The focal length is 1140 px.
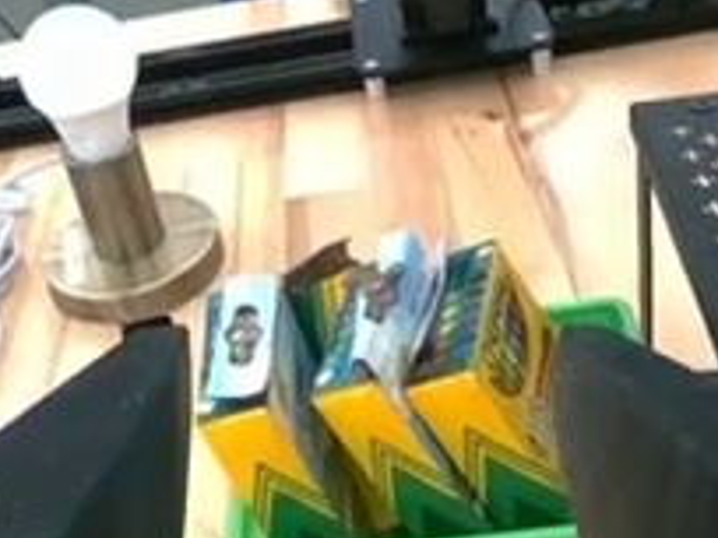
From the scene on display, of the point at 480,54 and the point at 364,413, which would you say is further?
the point at 480,54

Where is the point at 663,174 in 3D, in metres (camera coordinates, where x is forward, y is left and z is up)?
(0.396, -0.103, 0.033)

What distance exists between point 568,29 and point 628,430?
680mm

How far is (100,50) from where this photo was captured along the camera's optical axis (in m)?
0.539

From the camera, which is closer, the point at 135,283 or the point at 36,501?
the point at 36,501

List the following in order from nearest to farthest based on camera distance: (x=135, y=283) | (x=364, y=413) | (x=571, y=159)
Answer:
(x=364, y=413)
(x=135, y=283)
(x=571, y=159)

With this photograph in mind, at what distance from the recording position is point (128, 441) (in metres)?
0.081

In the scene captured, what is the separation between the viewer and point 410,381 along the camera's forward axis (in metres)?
0.382

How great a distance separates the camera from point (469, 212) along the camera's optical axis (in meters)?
0.616

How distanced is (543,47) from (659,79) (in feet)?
0.244

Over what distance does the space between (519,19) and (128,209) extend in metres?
0.301

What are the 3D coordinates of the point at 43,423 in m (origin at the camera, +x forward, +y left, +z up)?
(0.082, 0.023, -0.011)

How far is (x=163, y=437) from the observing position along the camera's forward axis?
9.2 cm

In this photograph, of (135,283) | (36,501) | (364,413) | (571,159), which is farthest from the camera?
(571,159)

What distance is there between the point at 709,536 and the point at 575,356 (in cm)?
2.6

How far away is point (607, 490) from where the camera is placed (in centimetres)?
9.7

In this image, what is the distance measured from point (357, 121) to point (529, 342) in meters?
0.329

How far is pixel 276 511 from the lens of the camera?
0.397m

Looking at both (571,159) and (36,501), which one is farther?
(571,159)

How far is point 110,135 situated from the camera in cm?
56.4

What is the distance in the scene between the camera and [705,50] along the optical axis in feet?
2.346

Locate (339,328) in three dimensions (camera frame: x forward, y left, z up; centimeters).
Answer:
(40.2, 0.8, -2.0)

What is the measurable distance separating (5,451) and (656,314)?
0.477 meters
